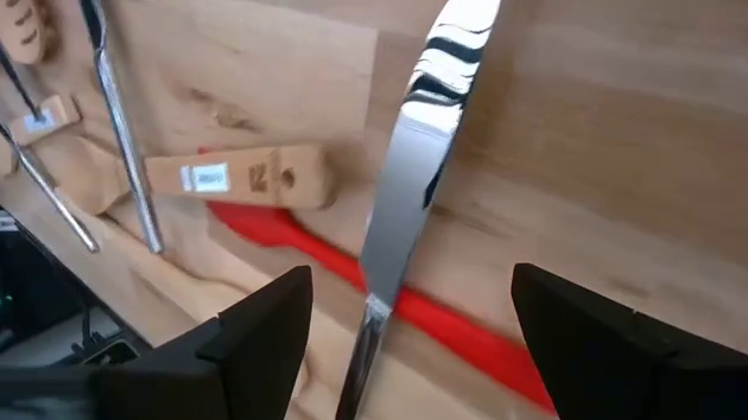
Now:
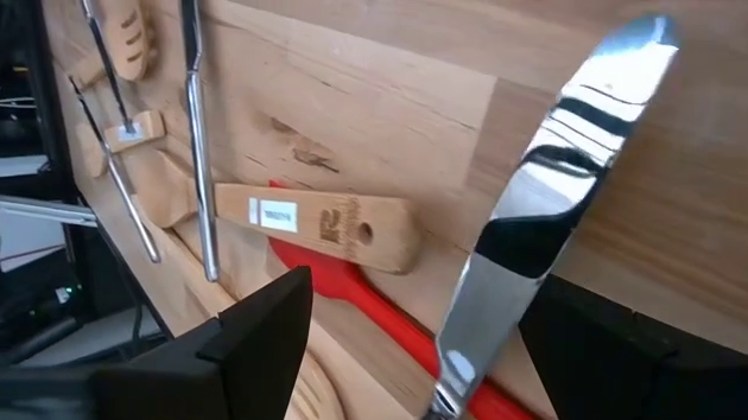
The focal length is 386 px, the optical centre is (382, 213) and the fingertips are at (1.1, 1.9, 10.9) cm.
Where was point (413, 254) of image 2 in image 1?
[330, 189]
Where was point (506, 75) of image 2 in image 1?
[385, 27]
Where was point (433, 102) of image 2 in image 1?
[331, 57]
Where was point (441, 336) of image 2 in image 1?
[361, 256]
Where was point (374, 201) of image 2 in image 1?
[292, 149]
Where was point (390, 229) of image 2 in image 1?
[308, 171]
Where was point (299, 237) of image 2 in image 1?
[233, 195]
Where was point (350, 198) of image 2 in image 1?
[272, 150]
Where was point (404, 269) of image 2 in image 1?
[324, 203]
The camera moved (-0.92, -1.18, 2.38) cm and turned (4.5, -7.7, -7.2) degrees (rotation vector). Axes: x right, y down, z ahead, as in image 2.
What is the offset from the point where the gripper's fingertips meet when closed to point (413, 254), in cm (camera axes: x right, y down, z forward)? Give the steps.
In image 1: (330, 189)
Lens distortion: small
Without the rotation = (330, 189) rotated by (-4.5, 7.7, 7.2) degrees = (384, 216)
Parallax in y = 216 - 254 = -38 px
Pixels from centre = 216 - 213 = 3 px
Depth = (focal length * move down - pixels from centre * move ahead) / parallax = (386 * (-1.18) - 3 * 2.38) / (-38) = (-455.48 - 7.14) / (-38) = -462.62 / (-38) = 12.2 cm
Right of the camera = (x - centre x) * depth / focal length = (413 - 382) * 12.2 / 386 = 1.0 cm
Down from the camera = (y - centre y) * depth / focal length = (254 - 213) * 12.2 / 386 = 1.3 cm
Offset = (right, down, depth) - fingertips = (1.0, 1.3, 12.2) - (1.1, 1.9, 10.9) = (-0.1, -0.6, 1.3) cm
Would the fingertips close on that exact spot? maybe
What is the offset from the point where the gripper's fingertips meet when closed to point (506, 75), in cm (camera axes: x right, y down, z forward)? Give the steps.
In image 1: (385, 27)
Lens distortion: small
Without the rotation = (385, 27) rotated by (-4.5, 7.7, 7.2) degrees = (457, 66)
Parallax in x = 457 - 506 = -49 px
Pixels from centre = 457 - 382 = 75 px
Depth = (focal length * move right - pixels from centre * move ahead) / parallax = (386 * (-0.92) - 75 * 2.38) / (-49) = (-355.12 - 178.5) / (-49) = -533.62 / (-49) = 10.9 cm
Right of the camera = (x - centre x) * depth / focal length = (506 - 382) * 10.9 / 386 = 3.5 cm
Down from the camera = (y - centre y) * depth / focal length = (75 - 213) * 10.9 / 386 = -3.9 cm
Offset = (right, down, depth) - fingertips = (3.5, -3.9, 10.9) - (1.1, 1.9, 10.9) = (2.4, -5.8, 0.0) cm
Would the fingertips close on that exact spot? no
